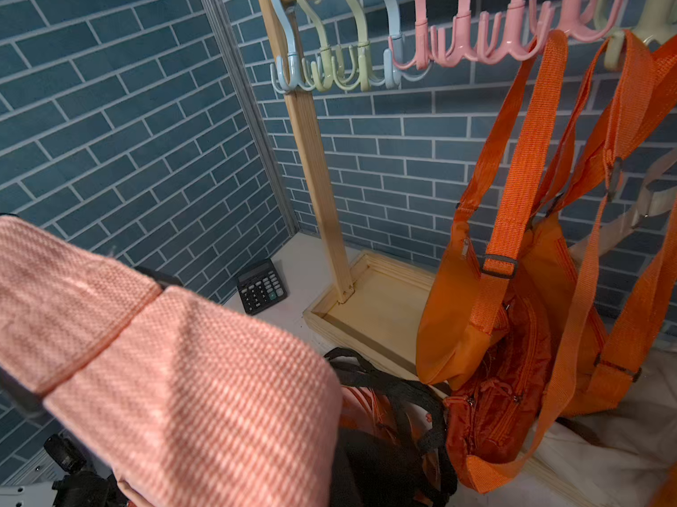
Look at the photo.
Query: Along the viewing direction, how far away is the calculator @ (260, 286)? Reply in plain English.
Result: The calculator @ (260, 286) sits about 80.6 cm away.
Query: What's the range from the camera to pixel (595, 163)? Reply in plain English.
Result: The camera is 33.4 cm from pixel (595, 163).
Query: Which is closer to where the photo was taken from, pixel (395, 337) or pixel (532, 496)? Reply in plain English.
Result: Closer: pixel (532, 496)
Query: Pixel (564, 11) nearer to the lens than pixel (353, 397)?
Result: Yes
Query: Let me know the depth of pixel (577, 472). Reply in plain English.
Result: Approximately 34.4 cm.
Query: I need to know: is pixel (467, 265) over 20 cm from the camera?
Result: Yes
